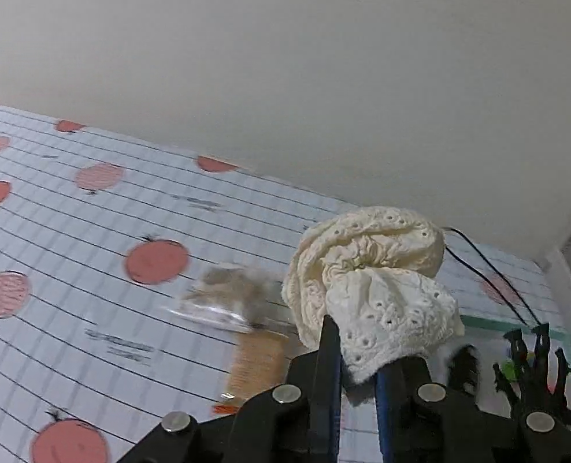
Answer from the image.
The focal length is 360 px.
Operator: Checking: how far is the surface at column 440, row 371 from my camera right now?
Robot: 31.4 cm
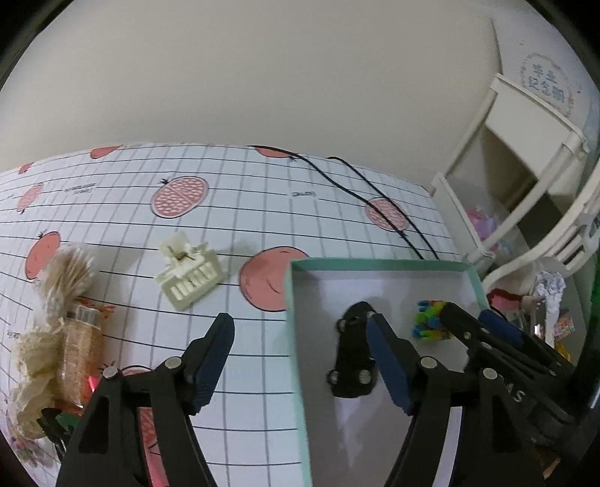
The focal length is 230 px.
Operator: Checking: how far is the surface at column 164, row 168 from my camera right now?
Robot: 24.4 cm
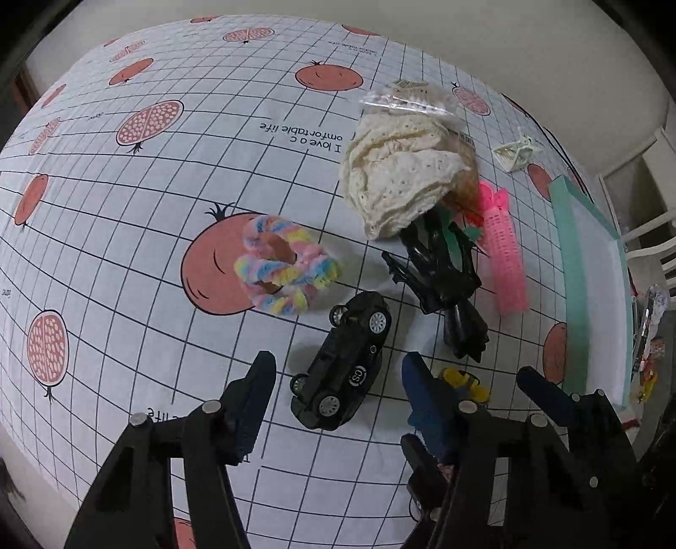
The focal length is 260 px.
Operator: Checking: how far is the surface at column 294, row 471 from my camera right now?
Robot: 12.2 cm
